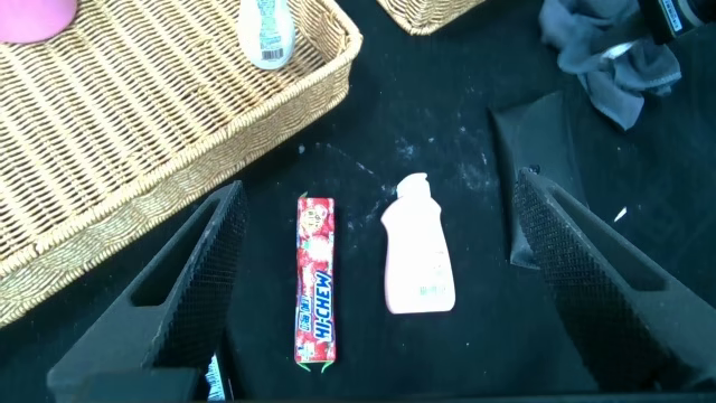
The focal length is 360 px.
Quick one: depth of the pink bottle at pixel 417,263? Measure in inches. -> It's about 11.1 inches away.
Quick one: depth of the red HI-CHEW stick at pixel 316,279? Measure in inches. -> It's about 10.9 inches away.
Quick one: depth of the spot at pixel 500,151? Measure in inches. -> It's about 13.8 inches away.
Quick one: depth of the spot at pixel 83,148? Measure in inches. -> It's about 11.5 inches away.
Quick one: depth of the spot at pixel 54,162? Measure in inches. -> It's about 11.3 inches away.
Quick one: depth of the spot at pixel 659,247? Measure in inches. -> It's about 13.8 inches away.
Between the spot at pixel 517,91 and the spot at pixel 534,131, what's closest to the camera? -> The spot at pixel 534,131, by the look of it.
